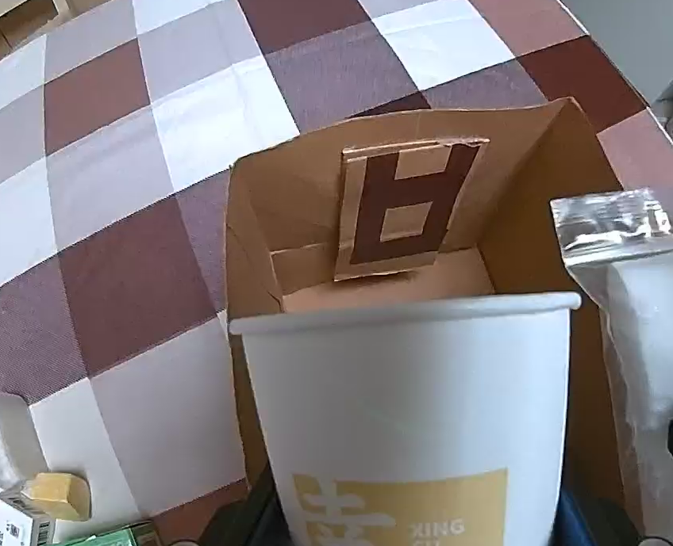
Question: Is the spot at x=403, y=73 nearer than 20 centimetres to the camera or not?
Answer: No.

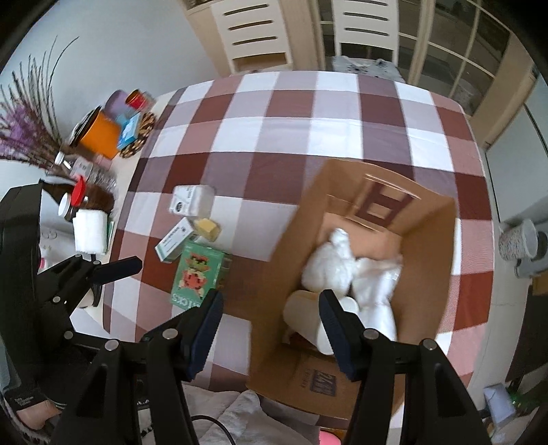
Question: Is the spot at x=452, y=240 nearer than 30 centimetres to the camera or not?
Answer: Yes.

